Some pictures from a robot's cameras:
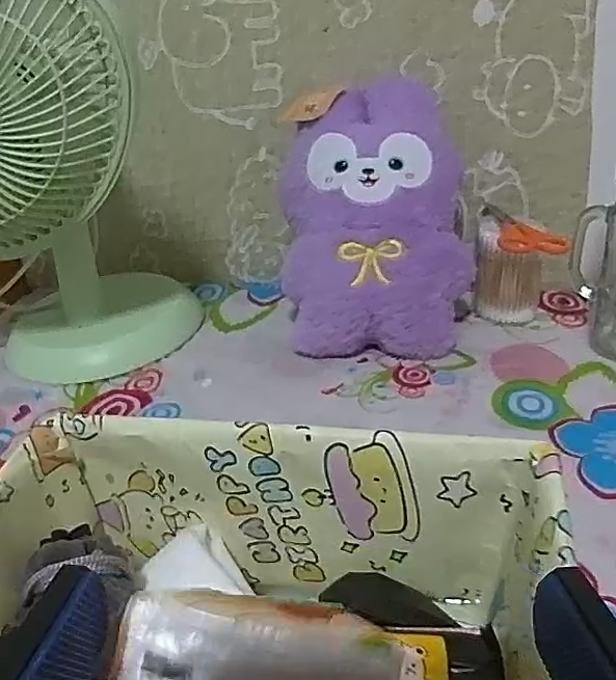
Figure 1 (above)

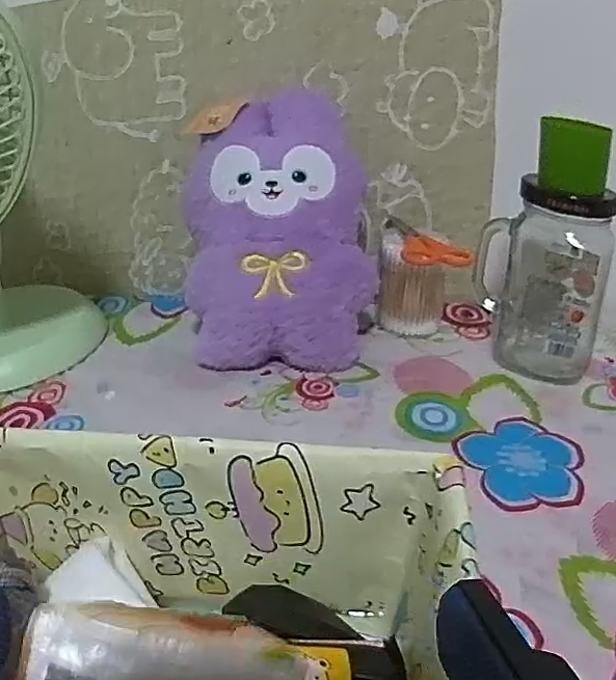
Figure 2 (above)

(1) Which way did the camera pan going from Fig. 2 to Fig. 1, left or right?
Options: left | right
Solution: left
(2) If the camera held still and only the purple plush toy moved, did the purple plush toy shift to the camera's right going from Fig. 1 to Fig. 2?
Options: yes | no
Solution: no
